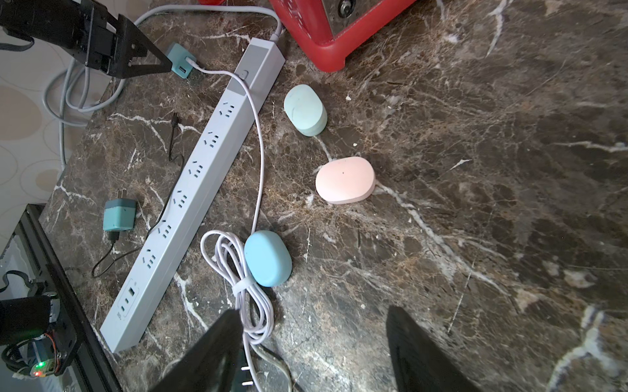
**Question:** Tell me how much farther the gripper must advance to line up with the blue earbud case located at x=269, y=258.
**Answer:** 112mm

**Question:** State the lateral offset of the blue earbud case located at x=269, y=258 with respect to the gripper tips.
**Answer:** 47mm to the left

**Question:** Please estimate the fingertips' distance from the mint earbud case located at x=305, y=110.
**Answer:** 209mm

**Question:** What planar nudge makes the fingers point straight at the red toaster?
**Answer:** 5mm to the right; 118mm up

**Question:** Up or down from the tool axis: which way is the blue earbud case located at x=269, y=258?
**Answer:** down

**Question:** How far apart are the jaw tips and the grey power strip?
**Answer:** 266mm

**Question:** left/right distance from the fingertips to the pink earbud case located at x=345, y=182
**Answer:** 30mm to the right

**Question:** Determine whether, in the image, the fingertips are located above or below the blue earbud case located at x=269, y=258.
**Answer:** below

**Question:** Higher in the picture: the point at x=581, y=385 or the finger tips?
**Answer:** the finger tips

